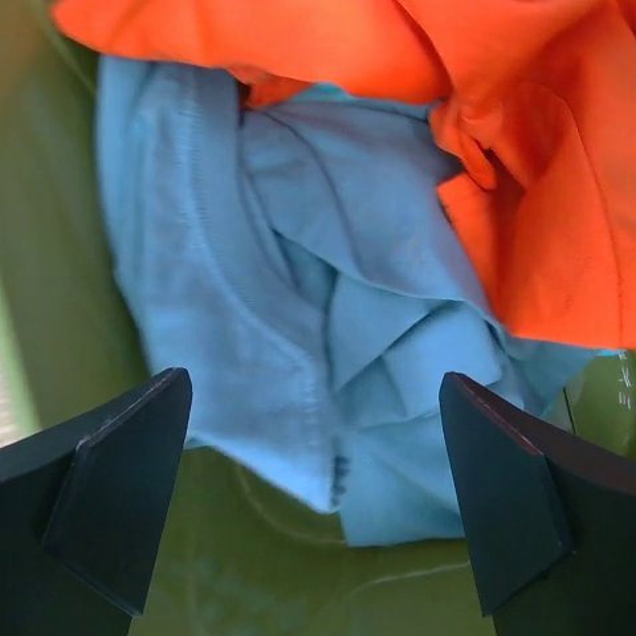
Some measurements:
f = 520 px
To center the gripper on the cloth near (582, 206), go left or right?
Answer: right
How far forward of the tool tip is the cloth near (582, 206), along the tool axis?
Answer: 0.078m
